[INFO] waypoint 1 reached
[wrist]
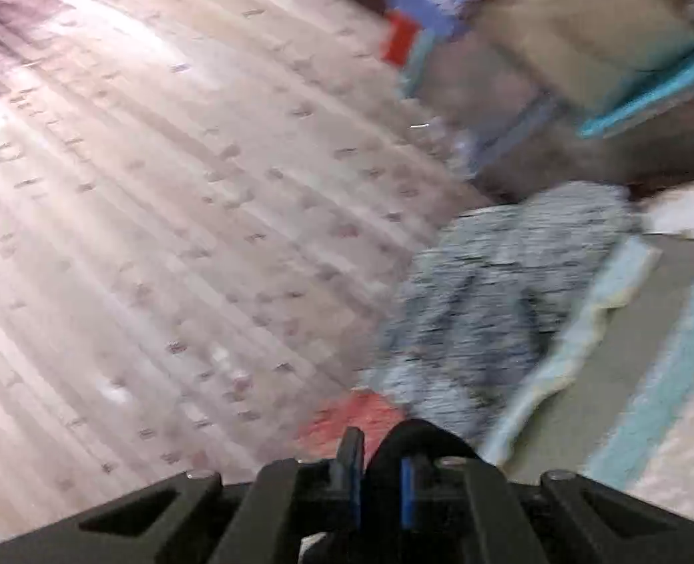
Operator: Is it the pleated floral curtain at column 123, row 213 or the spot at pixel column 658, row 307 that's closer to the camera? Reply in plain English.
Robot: The spot at pixel column 658, row 307, by the look of it.
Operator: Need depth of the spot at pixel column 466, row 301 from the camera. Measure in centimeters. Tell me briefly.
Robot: It's about 92.1cm away.
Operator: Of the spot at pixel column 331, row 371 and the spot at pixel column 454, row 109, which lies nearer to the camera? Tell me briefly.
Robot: The spot at pixel column 454, row 109 is closer.
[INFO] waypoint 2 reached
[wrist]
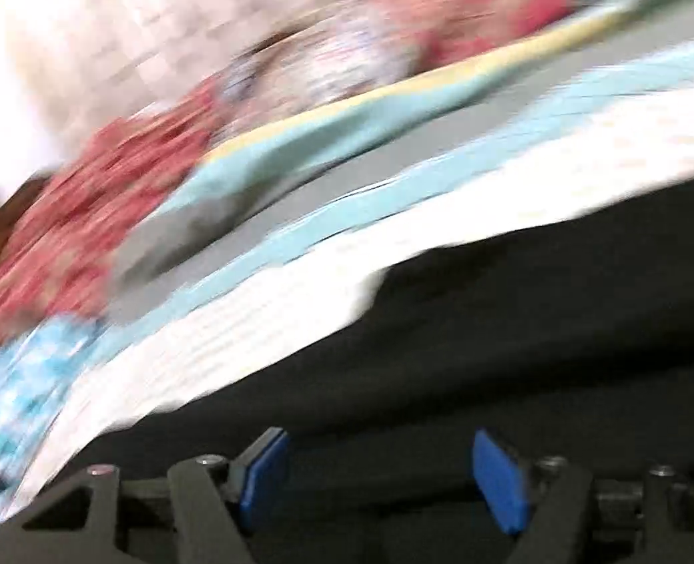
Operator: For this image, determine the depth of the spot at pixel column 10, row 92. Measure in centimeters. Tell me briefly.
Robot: Its depth is about 131.1cm.
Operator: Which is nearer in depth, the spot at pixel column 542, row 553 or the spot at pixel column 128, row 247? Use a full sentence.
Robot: The spot at pixel column 542, row 553 is nearer the lens.
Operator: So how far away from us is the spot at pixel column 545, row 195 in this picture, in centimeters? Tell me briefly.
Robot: Roughly 39.5cm from the viewpoint.
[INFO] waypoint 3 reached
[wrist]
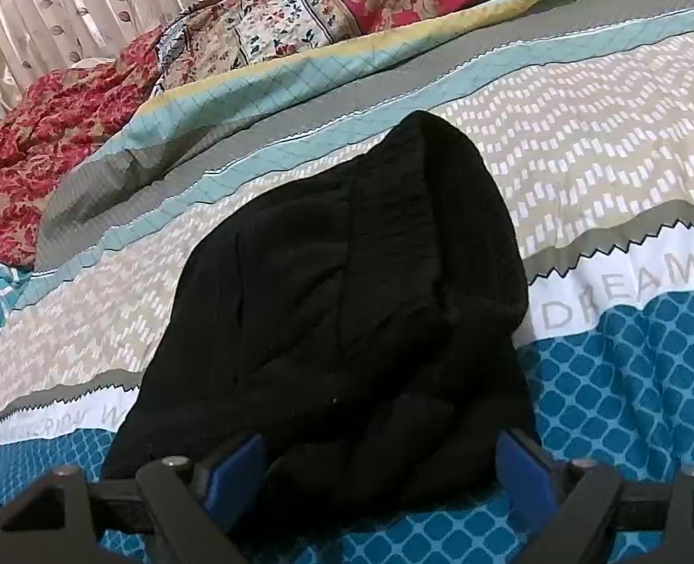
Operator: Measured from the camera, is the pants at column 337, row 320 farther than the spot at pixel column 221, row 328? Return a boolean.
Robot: false
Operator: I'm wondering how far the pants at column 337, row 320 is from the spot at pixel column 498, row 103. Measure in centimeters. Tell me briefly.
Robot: My estimate is 30.5cm.
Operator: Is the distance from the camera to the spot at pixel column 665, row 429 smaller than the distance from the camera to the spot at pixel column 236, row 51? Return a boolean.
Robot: true
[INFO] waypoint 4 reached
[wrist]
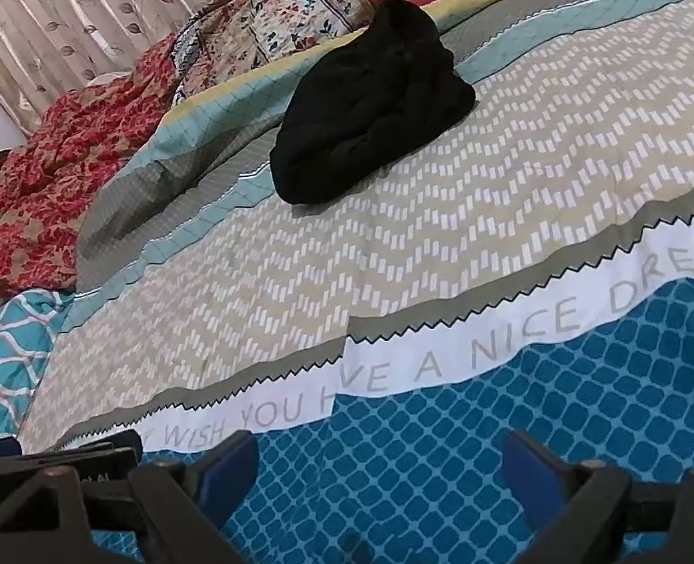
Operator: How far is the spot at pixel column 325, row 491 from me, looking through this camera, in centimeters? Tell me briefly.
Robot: The spot at pixel column 325, row 491 sits about 22.4cm away.
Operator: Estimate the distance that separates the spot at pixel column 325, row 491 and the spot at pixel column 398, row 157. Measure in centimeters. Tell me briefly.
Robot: It comes to 31.2cm.
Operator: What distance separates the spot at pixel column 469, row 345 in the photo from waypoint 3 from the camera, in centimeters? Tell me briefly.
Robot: Approximately 17.1cm.
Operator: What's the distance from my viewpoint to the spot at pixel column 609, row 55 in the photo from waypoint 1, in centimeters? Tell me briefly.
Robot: Looks like 57.9cm.
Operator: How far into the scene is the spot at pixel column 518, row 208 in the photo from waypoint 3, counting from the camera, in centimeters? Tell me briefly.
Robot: Roughly 29.2cm.
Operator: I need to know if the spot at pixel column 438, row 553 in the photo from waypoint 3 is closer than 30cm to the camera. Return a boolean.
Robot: true
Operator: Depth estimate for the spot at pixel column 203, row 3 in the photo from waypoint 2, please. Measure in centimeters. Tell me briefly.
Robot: 119.4cm.
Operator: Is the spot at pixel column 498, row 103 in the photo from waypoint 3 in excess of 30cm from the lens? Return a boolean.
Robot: true
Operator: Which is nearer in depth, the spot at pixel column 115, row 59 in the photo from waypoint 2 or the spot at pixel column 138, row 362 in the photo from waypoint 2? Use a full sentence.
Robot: It looks like the spot at pixel column 138, row 362 in the photo from waypoint 2 is nearer.
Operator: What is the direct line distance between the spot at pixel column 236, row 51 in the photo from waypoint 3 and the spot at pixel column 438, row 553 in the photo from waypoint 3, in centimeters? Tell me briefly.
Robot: Around 77.1cm.
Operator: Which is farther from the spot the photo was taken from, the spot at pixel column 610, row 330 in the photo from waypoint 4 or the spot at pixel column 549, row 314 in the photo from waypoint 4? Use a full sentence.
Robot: I think the spot at pixel column 549, row 314 in the photo from waypoint 4.
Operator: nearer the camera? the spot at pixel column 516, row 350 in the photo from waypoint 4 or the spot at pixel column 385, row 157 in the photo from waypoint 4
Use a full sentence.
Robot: The closer one is the spot at pixel column 516, row 350 in the photo from waypoint 4.
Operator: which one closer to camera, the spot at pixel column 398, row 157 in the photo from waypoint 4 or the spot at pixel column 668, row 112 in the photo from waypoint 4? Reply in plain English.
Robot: Looks like the spot at pixel column 668, row 112 in the photo from waypoint 4.
